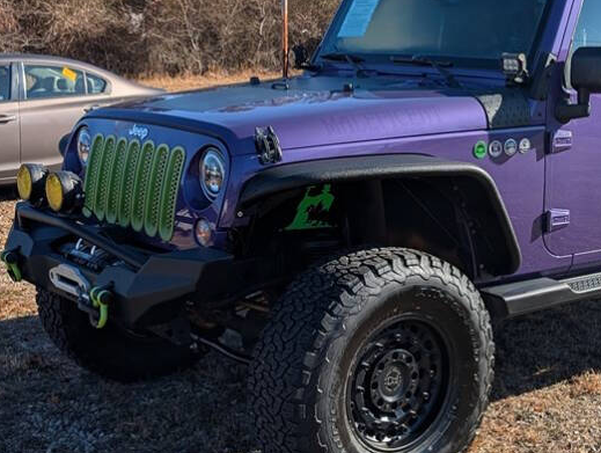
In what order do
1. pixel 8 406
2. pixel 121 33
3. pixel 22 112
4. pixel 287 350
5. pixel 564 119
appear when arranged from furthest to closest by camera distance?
pixel 121 33 → pixel 22 112 → pixel 8 406 → pixel 564 119 → pixel 287 350

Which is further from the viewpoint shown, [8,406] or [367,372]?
[8,406]

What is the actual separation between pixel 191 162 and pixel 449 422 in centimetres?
136

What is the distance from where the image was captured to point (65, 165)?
482 cm

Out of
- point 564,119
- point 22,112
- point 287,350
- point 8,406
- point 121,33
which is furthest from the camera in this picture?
point 121,33

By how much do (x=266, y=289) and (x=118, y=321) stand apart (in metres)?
0.56

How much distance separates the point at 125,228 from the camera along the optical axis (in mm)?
4302

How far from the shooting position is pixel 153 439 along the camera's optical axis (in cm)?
465

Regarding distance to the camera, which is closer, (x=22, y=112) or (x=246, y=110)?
(x=246, y=110)

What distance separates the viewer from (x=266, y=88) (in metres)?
4.84

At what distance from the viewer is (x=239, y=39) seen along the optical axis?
116 ft

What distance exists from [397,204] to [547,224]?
645 mm

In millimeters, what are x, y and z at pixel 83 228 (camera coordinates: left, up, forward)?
(855, -9, 4408)

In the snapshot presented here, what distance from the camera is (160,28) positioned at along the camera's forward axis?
34303mm

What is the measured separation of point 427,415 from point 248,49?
3232cm

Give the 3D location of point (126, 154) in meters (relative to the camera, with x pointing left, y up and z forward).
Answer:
(0.67, 0.28, 4.27)

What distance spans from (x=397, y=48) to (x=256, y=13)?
3131cm

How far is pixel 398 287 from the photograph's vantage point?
3681 millimetres

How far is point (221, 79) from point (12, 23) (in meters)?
6.12

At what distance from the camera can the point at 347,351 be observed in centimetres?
362

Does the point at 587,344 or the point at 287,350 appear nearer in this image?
the point at 287,350

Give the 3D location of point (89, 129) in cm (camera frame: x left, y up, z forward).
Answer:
(88, 41, 466)

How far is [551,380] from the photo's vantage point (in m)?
5.22
